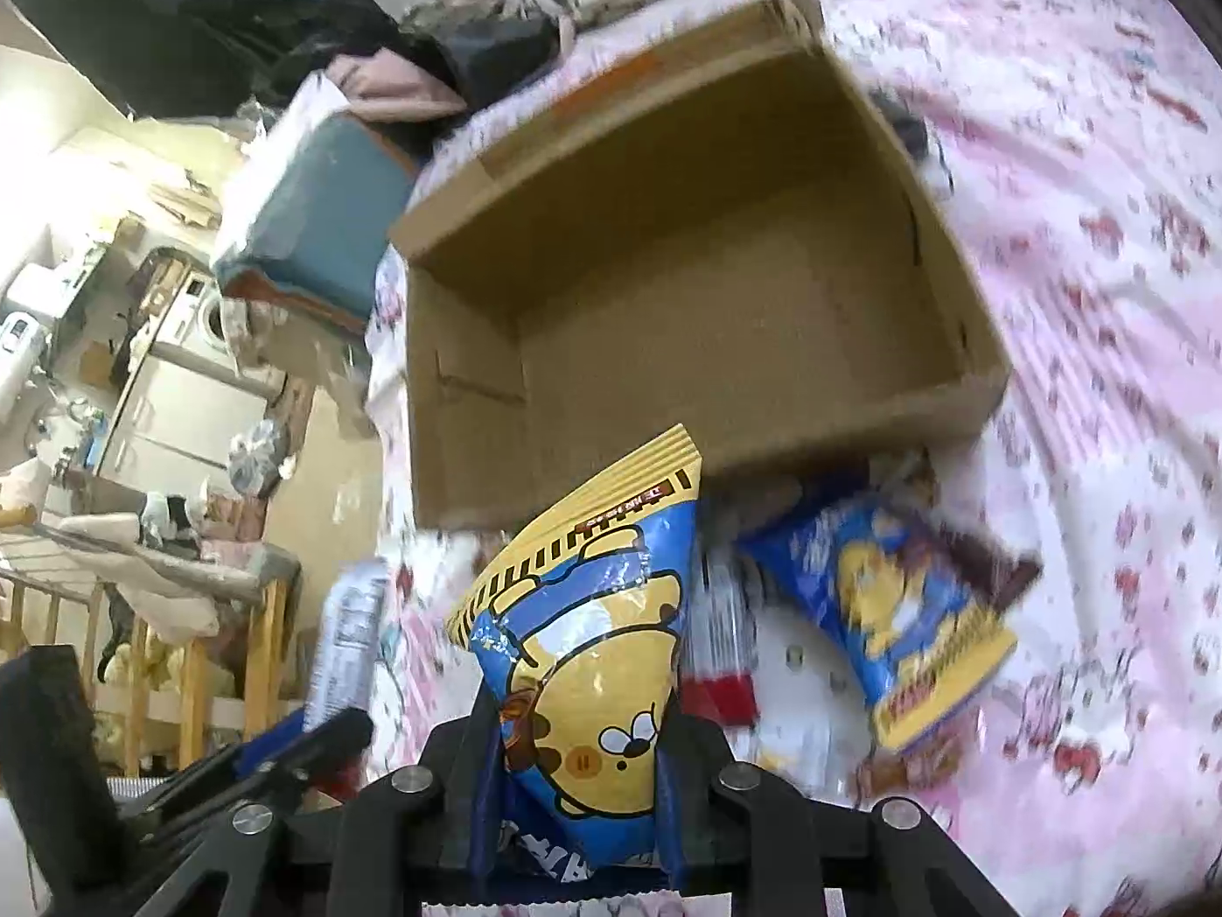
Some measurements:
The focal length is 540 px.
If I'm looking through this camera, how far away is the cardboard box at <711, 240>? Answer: Roughly 29.1 cm
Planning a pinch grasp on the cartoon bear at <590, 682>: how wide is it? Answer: Roughly 3.1 cm
